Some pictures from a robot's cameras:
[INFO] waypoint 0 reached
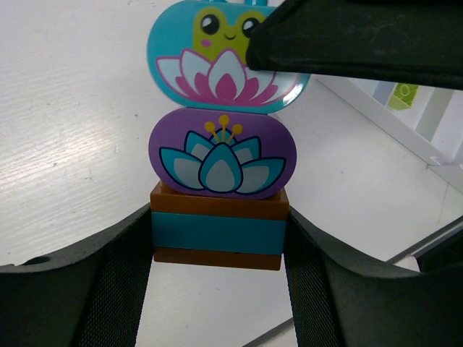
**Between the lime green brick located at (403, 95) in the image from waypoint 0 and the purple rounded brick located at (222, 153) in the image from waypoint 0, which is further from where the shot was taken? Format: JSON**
{"answer": "lime green brick"}

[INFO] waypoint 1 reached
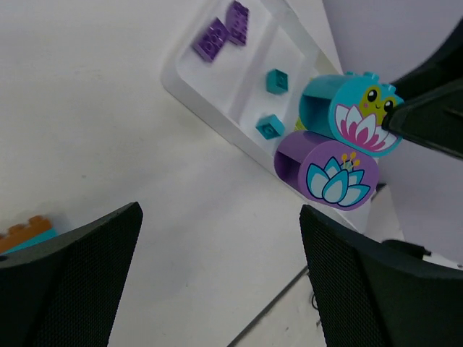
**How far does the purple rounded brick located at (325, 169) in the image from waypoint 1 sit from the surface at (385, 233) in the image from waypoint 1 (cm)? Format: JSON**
{"answer_cm": 64.9}

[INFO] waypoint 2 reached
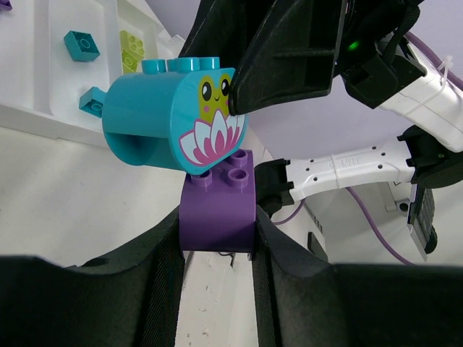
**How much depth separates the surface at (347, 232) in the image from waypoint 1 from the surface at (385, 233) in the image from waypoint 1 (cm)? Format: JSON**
{"answer_cm": 59.7}

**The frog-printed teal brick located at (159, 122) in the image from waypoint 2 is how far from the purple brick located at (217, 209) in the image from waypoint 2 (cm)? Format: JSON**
{"answer_cm": 4.6}

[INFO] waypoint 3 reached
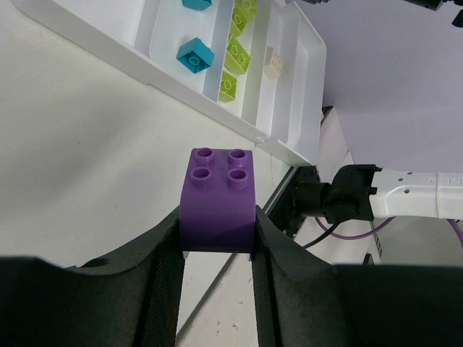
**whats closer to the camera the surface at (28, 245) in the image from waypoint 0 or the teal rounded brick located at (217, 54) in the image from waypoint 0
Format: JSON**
{"answer": "teal rounded brick located at (217, 54) in the image from waypoint 0"}

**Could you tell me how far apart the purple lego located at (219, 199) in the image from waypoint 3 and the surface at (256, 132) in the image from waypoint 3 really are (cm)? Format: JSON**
{"answer_cm": 30.6}

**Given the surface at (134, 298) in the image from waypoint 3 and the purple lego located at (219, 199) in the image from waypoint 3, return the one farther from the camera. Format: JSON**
{"answer": "purple lego located at (219, 199) in the image from waypoint 3"}

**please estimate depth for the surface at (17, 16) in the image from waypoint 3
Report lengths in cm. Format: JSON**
{"answer_cm": 22.9}

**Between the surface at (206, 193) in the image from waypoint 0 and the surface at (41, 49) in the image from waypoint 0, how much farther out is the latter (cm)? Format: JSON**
{"answer_cm": 13.0}

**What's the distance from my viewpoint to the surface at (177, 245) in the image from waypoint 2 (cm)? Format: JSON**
{"answer_cm": 11.4}

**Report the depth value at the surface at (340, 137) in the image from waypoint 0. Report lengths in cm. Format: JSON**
{"answer_cm": 34.2}

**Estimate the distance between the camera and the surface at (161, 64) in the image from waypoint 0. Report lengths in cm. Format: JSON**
{"answer_cm": 10.5}

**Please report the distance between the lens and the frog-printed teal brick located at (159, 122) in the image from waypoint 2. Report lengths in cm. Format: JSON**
{"answer_cm": 9.4}

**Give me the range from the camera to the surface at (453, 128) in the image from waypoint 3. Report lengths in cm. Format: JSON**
{"answer_cm": 58.4}

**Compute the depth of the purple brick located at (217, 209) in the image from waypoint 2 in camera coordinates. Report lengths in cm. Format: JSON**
{"answer_cm": 12.1}

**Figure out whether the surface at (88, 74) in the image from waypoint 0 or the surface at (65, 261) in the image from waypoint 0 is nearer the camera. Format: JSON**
{"answer": "surface at (65, 261) in the image from waypoint 0"}

